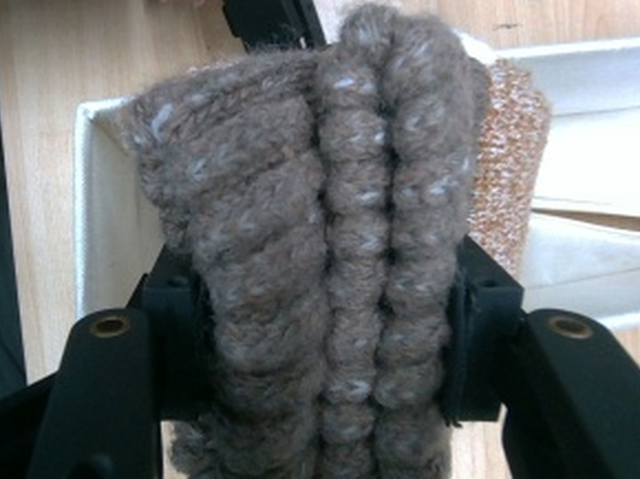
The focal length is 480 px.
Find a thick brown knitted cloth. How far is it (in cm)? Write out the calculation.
Pixel: (305, 148)
Edges: (168, 241), (457, 241)
Apparent size = 457 - 168 = 289 px
Physical size: about 4.9 cm
Depth = focal length * physical size / apparent size = 480 * 4.9 / 289 = 8.1 cm
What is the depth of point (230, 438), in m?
0.08
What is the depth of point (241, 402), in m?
0.08
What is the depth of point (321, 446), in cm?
8.6
